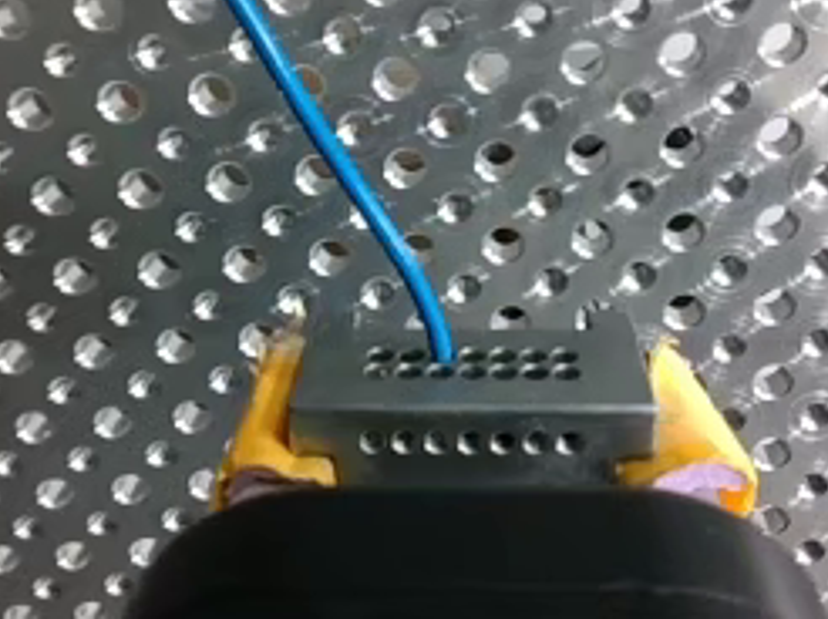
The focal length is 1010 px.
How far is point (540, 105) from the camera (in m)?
0.22
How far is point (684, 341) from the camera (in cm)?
23.7
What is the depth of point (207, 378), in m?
0.25
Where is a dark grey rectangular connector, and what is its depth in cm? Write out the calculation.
Position in the image: (526, 415)
Edges: (290, 408), (650, 397)
Size in the image = √((650 − 290)² + (408 − 397)²) = 360 px
Actual size ≈ 4.4 cm
Distance from the camera = focal length × actual size ÷ size in the image = 1010 × 4.4 ÷ 360 = 12.3 cm
